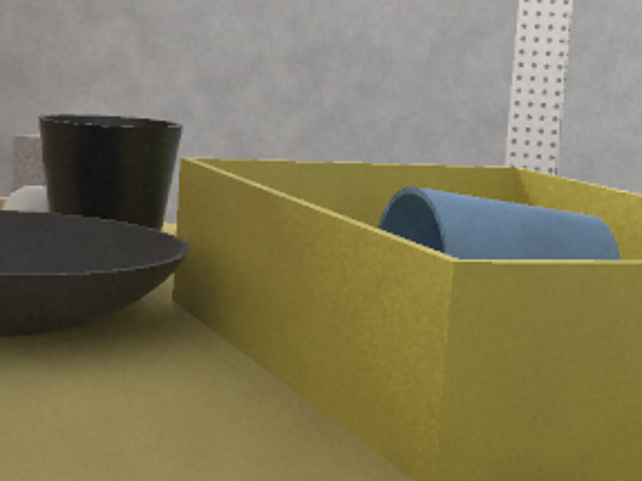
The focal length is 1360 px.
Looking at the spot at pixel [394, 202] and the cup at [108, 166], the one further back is the cup at [108, 166].
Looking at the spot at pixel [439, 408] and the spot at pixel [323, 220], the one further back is the spot at pixel [323, 220].
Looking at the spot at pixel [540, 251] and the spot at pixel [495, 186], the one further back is the spot at pixel [495, 186].
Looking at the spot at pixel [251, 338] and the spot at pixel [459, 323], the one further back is the spot at pixel [251, 338].
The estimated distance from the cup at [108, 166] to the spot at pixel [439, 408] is 36 cm.
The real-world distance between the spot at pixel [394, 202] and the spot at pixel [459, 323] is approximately 20 cm.
